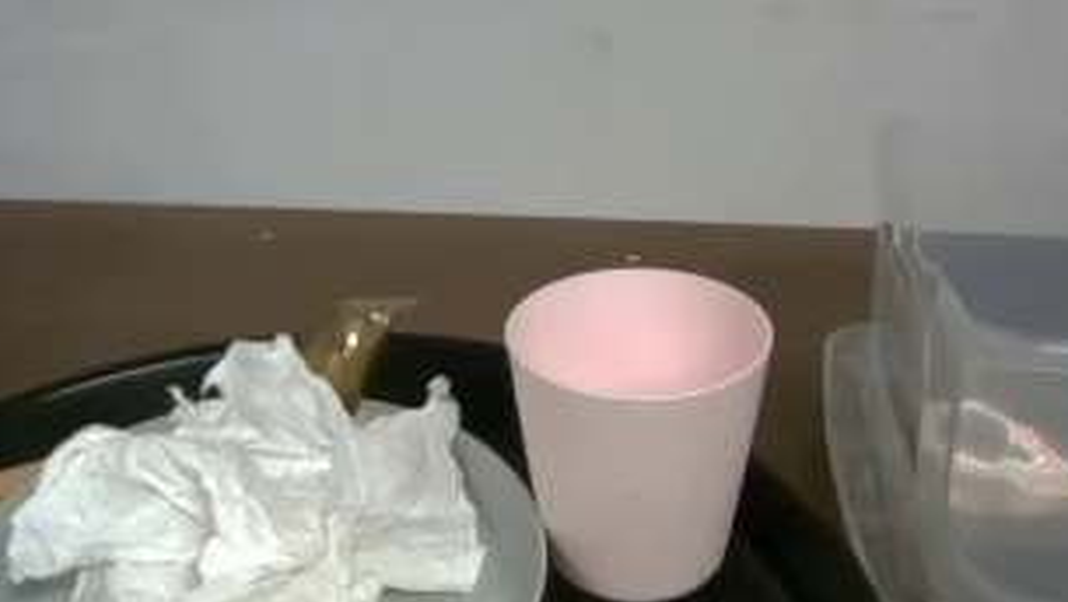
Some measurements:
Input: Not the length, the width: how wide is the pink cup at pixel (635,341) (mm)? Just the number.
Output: 63
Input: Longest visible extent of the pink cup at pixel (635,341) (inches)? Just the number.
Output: 4.0
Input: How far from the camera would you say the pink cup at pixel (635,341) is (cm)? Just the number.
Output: 36.7
